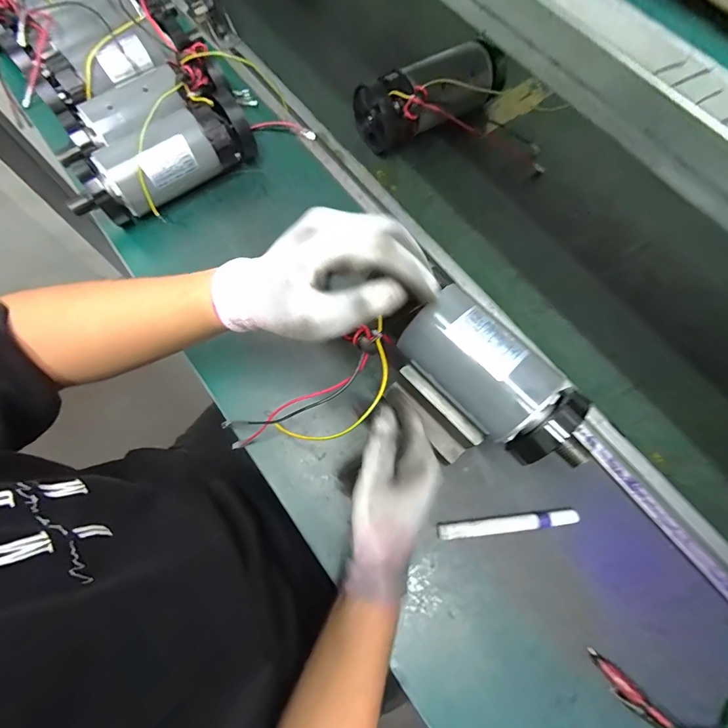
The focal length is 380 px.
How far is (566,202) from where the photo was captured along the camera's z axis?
1.822 ft

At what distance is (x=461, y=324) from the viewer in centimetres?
31.9

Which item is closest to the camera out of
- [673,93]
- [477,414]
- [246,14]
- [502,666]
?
[673,93]

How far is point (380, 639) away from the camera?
11.97 inches

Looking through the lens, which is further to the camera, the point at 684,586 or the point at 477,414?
the point at 684,586

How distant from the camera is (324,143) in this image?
0.575 metres

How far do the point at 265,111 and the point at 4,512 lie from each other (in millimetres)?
606

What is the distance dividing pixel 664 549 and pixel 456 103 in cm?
61.6

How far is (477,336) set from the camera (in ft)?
1.038

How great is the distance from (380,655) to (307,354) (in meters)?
0.302

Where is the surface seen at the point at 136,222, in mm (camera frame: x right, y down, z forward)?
(-312, -194, 522)

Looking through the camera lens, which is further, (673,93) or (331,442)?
(331,442)

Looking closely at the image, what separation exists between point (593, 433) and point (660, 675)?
0.226 meters

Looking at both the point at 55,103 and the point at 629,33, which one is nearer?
the point at 629,33

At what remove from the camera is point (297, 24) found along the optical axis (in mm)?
786

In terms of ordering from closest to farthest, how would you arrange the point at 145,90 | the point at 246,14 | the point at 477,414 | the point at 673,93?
the point at 673,93, the point at 477,414, the point at 145,90, the point at 246,14

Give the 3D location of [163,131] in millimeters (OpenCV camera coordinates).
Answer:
(-249, -289, 475)

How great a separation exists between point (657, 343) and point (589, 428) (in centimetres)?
17.8

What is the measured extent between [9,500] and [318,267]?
243mm

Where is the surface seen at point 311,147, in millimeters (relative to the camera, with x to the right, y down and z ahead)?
(-77, -321, 566)

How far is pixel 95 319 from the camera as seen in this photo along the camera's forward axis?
0.323 meters

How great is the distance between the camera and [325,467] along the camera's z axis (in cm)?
42.3

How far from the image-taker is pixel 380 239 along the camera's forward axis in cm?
23.1
